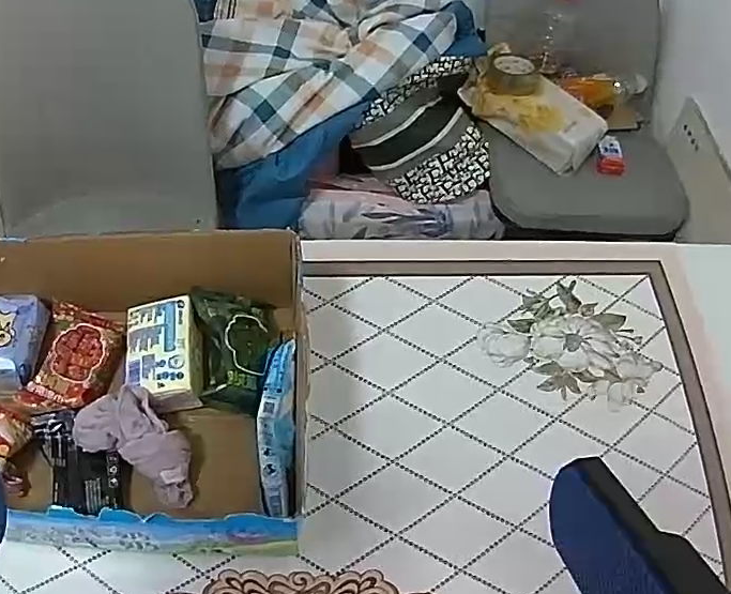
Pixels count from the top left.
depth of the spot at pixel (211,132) Approximately 104.2 centimeters.
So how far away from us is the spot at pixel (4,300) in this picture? Somewhere near 57.4 centimeters.
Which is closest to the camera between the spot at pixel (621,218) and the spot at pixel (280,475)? Pretty sure it's the spot at pixel (280,475).
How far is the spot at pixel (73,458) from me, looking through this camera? The spot at pixel (73,458) sits about 50.3 centimeters away.
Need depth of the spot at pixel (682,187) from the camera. About 119.7 centimeters from the camera.
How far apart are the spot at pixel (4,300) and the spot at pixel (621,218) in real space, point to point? Best guess: 101.6 centimeters.
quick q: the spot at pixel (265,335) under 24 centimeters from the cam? No
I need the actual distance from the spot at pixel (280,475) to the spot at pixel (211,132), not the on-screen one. It comes to 71.0 centimeters.
